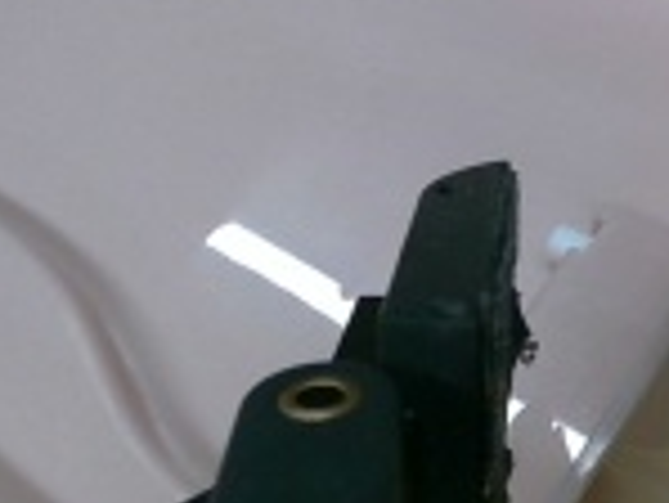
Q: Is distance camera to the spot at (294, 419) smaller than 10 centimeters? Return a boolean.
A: true
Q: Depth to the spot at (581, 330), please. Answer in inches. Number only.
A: 4.9
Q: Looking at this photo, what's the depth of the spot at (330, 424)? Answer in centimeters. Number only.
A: 6.9
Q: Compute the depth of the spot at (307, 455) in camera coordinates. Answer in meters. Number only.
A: 0.066
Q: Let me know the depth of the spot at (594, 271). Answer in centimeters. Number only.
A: 13.4
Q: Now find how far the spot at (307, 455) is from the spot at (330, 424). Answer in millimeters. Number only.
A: 3
